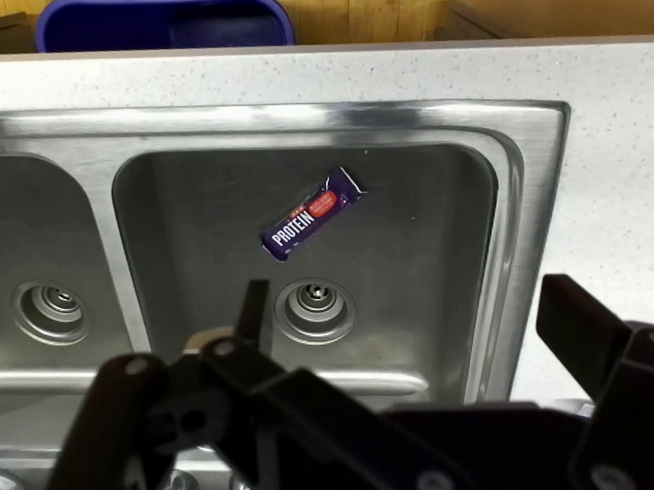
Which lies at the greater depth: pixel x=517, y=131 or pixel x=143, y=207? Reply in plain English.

Of pixel x=517, y=131 and pixel x=143, y=207, the camera is farther from pixel x=143, y=207.

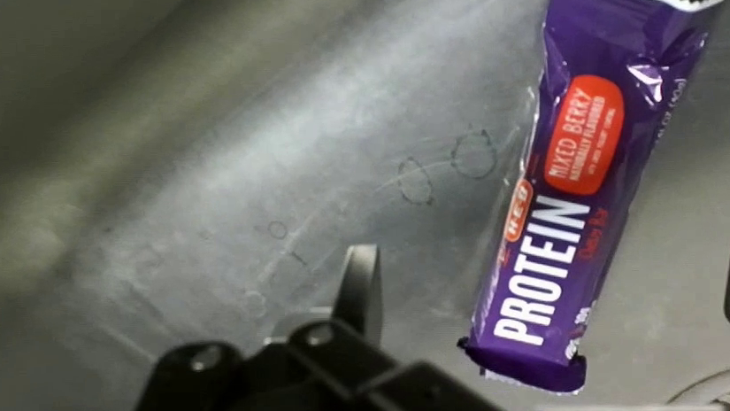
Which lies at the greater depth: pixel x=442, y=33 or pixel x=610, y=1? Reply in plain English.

Of pixel x=442, y=33 and pixel x=610, y=1, the camera is farther from pixel x=442, y=33.

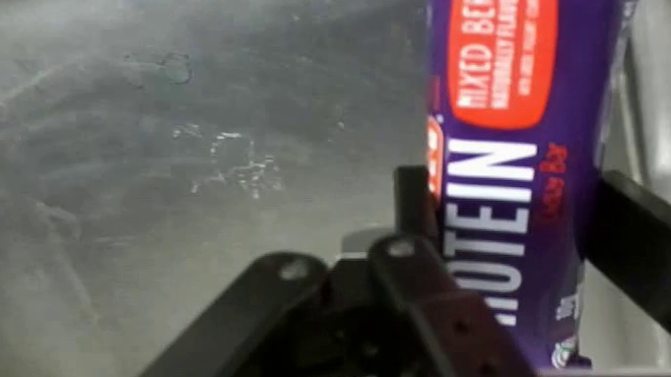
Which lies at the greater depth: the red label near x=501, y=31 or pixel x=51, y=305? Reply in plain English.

Of the red label near x=501, y=31 and pixel x=51, y=305, the camera is farther from pixel x=51, y=305.

